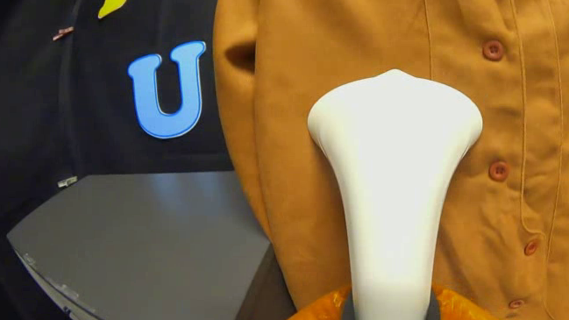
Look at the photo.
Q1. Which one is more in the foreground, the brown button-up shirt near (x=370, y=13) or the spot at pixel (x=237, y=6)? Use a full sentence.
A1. Between the brown button-up shirt near (x=370, y=13) and the spot at pixel (x=237, y=6), the one more in the foreground is the brown button-up shirt near (x=370, y=13).

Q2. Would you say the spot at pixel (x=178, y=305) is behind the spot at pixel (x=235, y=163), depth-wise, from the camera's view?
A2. No

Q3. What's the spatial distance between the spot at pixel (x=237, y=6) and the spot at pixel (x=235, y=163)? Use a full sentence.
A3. distance from the spot at pixel (x=237, y=6) to the spot at pixel (x=235, y=163) is roughly 14.1 cm

